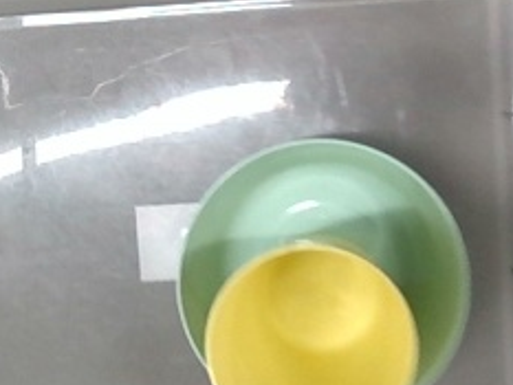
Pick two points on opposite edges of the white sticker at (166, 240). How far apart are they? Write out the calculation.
Real size ≈ 3.5 cm
Edge pixels: (166, 205), (166, 280)
Size in the image = 280 - 205 = 75 px
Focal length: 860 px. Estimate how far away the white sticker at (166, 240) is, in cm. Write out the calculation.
Depth = focal length × real size / size in the image = 860 × 3.5 / 75 = 40.1 cm
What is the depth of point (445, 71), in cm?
38.4
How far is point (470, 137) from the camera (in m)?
0.386
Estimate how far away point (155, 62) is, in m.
0.392
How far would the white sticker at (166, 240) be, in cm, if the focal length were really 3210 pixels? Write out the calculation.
Depth = focal length × real size / size in the image = 3210 × 3.5 / 75 = 149.8 cm
